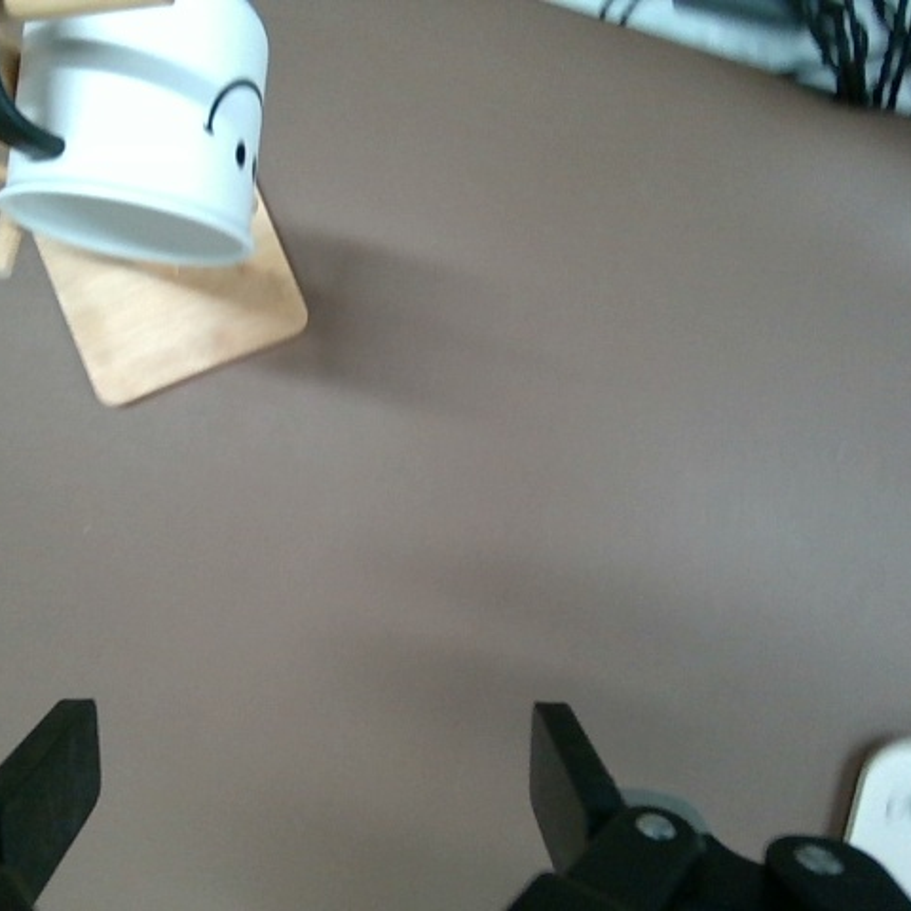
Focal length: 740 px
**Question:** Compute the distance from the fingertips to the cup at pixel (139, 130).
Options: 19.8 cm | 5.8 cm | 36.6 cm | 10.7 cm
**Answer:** 19.8 cm

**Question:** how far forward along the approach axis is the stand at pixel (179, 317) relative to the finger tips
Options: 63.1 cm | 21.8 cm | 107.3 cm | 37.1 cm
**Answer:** 37.1 cm

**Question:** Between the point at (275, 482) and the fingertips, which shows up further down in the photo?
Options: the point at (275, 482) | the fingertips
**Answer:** the fingertips

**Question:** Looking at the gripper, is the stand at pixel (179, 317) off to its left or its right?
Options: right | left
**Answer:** left

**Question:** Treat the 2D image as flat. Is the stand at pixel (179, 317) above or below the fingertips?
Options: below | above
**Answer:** above

